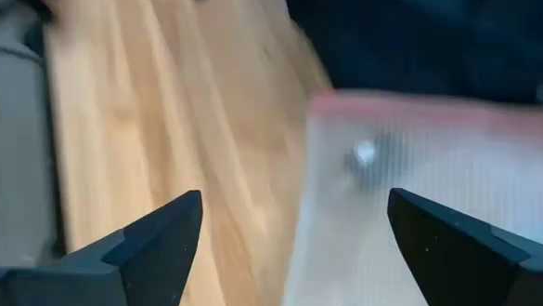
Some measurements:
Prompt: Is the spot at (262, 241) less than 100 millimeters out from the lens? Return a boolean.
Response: False

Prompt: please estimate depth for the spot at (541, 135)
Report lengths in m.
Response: 0.211 meters

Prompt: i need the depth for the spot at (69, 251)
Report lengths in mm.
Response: 281 millimeters

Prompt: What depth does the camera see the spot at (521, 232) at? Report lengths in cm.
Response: 20.0 centimeters

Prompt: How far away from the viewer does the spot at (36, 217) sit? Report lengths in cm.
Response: 30.0 centimeters

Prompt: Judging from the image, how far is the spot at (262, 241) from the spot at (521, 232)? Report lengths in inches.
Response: 7.1 inches

